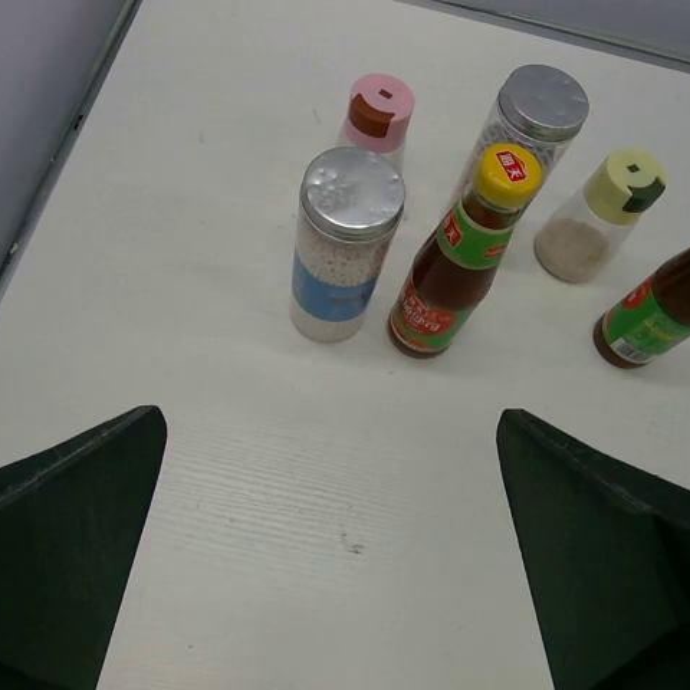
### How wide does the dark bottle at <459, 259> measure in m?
0.042 m

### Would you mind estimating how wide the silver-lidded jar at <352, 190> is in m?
0.052 m

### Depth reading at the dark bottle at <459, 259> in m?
0.315 m

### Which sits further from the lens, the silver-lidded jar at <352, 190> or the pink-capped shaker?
The pink-capped shaker

